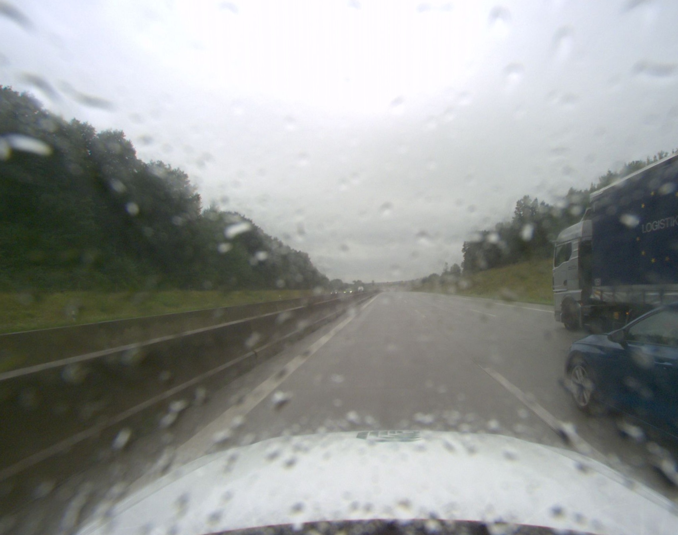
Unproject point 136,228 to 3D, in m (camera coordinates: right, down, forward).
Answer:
(-32.77, -6.21, 68.60)

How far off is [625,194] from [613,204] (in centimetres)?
35

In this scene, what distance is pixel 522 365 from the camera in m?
6.77

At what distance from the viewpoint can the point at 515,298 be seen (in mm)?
35642

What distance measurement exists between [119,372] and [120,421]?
1.57ft

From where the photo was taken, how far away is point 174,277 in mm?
77432

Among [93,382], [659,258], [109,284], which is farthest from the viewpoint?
[109,284]

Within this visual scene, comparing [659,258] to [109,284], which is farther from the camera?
[109,284]

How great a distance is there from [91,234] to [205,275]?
25527 millimetres

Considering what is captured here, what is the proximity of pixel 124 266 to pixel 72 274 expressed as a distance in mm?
9439

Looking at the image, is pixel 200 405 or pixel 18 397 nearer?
pixel 18 397

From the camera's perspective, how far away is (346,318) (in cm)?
1854

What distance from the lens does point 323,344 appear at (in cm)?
1046

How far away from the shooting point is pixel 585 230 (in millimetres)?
10749

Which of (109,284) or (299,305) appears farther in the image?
(109,284)

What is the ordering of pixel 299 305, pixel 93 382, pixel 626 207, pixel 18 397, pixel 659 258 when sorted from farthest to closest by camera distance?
pixel 299 305 > pixel 626 207 > pixel 659 258 > pixel 93 382 > pixel 18 397

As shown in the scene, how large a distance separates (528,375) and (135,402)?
553cm

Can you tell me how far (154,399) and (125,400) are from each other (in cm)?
59

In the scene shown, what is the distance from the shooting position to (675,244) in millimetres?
7079

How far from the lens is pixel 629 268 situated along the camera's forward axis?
28.2 feet

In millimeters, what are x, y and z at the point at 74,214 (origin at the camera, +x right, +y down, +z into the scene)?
(-34265, -6766, 55917)

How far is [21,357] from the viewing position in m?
6.50

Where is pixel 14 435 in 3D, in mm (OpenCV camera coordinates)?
(-2319, 1214, 3056)
